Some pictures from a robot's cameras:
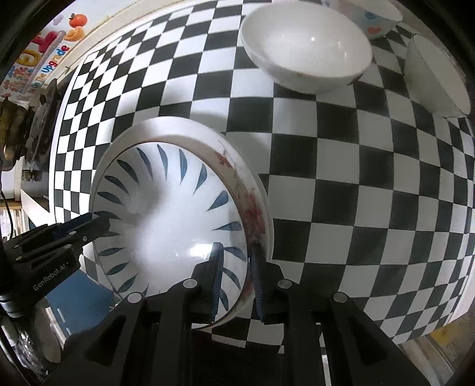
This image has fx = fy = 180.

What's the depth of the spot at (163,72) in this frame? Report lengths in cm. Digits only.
18

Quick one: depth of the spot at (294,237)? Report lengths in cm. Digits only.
16

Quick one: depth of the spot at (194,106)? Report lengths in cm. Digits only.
18

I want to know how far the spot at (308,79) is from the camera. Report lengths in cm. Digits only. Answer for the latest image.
10

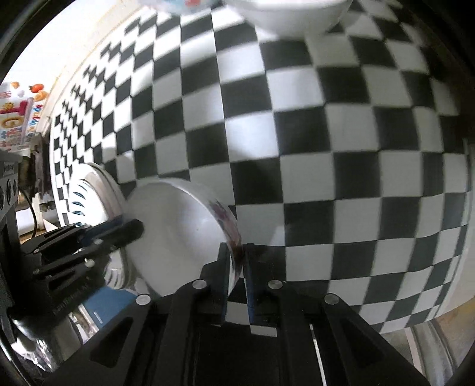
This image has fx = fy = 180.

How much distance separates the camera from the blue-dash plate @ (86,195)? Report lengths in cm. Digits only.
23

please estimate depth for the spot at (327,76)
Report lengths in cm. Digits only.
11

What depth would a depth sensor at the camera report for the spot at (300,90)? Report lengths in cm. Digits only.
13

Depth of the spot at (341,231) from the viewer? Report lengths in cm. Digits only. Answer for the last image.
14

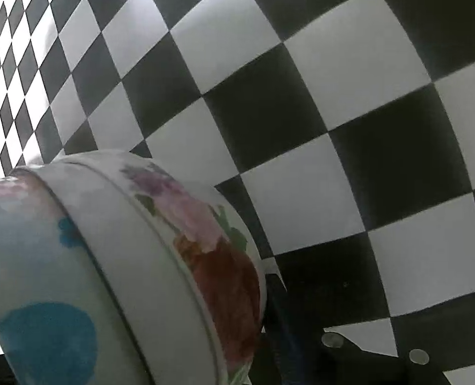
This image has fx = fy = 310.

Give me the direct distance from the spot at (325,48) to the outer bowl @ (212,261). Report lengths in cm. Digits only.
8

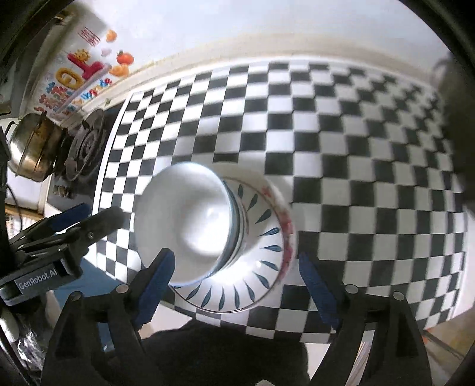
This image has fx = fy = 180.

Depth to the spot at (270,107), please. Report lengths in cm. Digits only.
29

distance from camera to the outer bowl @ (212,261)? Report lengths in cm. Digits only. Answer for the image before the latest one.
8

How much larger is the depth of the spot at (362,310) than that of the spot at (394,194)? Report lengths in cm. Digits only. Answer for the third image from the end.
3

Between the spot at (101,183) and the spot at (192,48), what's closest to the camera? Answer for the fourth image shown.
spot at (192,48)

